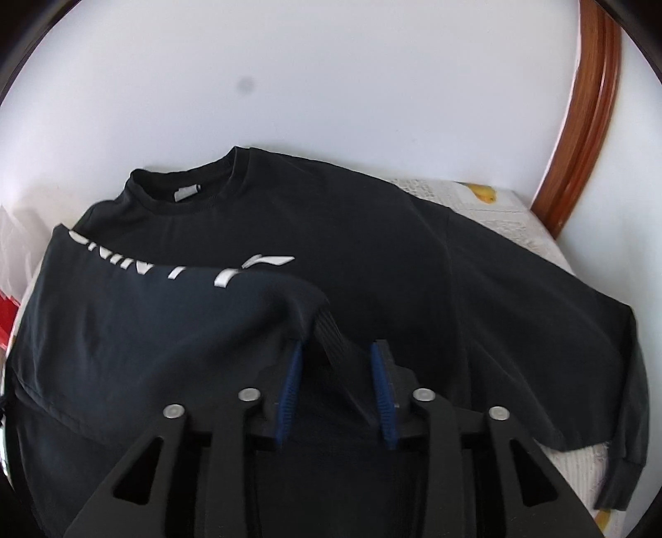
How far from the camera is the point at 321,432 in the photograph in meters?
0.133

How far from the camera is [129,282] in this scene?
0.201 m

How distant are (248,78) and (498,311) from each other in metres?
0.352

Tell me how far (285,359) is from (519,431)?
92mm

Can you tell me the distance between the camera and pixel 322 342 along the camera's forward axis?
122 millimetres

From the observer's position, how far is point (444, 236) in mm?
237

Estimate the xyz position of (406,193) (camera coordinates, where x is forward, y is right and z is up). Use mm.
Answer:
(282, 83, 106)

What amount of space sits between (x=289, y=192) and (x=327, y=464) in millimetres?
271

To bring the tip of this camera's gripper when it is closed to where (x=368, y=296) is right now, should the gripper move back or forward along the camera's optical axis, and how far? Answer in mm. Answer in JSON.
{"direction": "forward", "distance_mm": 70}

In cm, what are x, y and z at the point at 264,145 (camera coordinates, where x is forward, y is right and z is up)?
(28.4, -9.2, 17.5)

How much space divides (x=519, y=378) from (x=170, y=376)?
25.3cm

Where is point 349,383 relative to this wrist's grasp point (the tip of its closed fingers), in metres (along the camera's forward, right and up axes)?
(-0.013, 0.005, -0.012)

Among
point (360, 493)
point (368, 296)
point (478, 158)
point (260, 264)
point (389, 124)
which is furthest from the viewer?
point (478, 158)

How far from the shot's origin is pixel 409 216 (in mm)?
249

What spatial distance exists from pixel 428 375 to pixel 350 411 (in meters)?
0.057

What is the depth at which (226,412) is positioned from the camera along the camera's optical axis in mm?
65

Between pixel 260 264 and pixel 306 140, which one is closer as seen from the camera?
pixel 260 264

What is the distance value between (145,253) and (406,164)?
353mm

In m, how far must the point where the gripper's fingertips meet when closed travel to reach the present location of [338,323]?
0.057

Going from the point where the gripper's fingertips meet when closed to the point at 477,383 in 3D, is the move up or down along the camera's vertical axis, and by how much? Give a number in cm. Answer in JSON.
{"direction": "down", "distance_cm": 3.2}

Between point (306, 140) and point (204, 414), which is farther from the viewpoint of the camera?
point (306, 140)

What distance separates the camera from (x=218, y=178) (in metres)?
0.290

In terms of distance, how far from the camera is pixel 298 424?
0.134m

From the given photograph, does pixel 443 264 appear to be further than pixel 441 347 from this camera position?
Yes

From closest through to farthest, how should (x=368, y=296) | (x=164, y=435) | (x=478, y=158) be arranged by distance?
(x=164, y=435) → (x=368, y=296) → (x=478, y=158)

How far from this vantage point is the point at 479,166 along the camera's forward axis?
12.54 inches

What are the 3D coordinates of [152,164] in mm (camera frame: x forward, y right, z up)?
(268, -264, 171)
